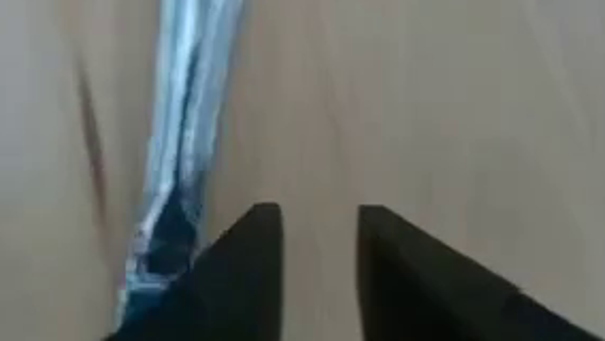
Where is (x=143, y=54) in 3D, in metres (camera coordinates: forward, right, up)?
(0.116, -0.028, 0.020)

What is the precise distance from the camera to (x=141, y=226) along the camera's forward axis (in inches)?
4.58

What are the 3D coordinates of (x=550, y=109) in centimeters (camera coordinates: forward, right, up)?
(13.3, 4.6, 1.2)

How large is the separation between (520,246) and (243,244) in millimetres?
64

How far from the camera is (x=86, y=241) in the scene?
0.12 meters

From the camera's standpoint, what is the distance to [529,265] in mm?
133

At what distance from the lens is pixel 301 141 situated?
0.12 metres

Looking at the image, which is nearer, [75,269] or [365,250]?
[365,250]

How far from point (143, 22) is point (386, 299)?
0.06 m

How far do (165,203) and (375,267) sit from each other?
4.3cm

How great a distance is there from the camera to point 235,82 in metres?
0.12

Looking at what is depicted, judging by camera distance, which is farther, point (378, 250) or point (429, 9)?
point (429, 9)

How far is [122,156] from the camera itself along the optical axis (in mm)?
116

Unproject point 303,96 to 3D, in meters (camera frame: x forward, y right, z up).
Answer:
(0.121, 0.000, 0.013)

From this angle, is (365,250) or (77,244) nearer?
(365,250)

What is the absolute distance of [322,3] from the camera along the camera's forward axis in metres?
0.12

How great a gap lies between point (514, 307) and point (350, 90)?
5.9cm

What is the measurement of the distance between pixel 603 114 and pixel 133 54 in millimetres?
88

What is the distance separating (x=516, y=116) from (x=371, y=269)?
0.06 meters

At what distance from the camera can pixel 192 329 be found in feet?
0.22

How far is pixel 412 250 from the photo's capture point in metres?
0.09
